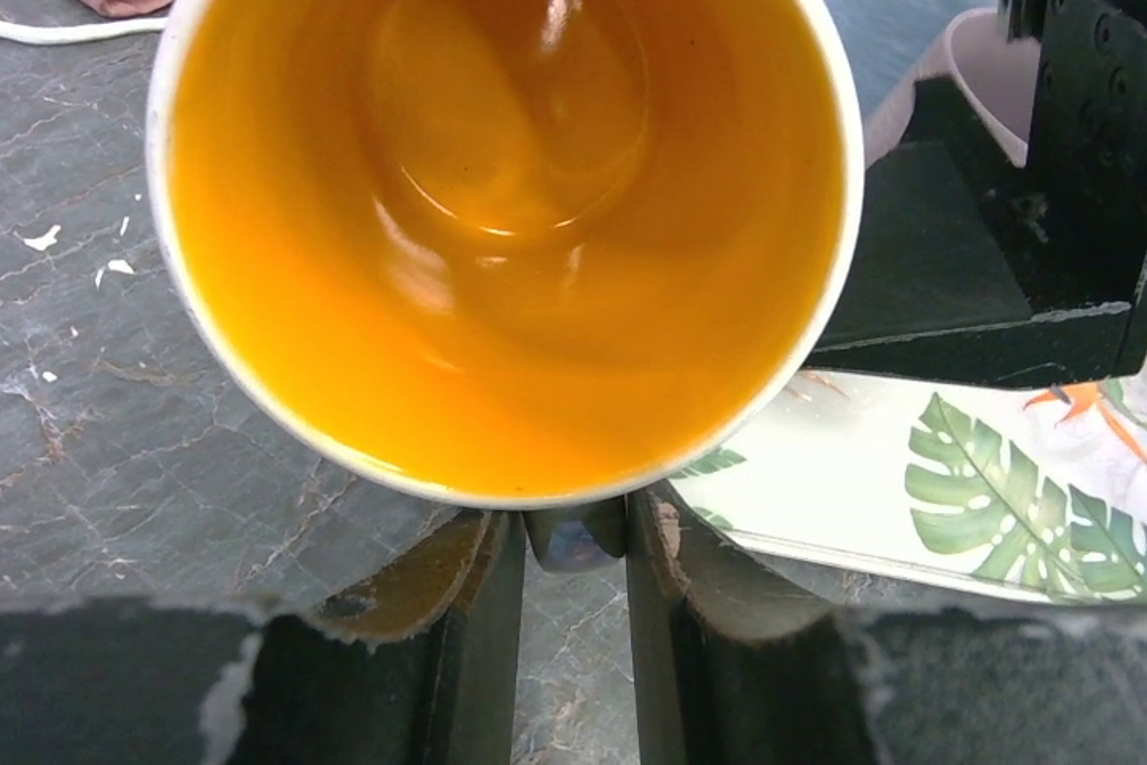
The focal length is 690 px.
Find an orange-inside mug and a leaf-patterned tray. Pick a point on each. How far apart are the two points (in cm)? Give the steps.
Orange-inside mug: pixel (505, 200), depth: about 14.3 cm
Leaf-patterned tray: pixel (1063, 493), depth: about 25.6 cm
Difference across the image: about 21.1 cm
Depth difference = 25.6 - 14.3 = 11.3 cm
Total distance = sqrt(difference across the image^2 + depth difference^2) = sqrt(21.1^2 + 11.3^2) = 23.9 cm
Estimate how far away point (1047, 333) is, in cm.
12.0
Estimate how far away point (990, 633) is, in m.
0.03
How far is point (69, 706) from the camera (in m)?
0.03
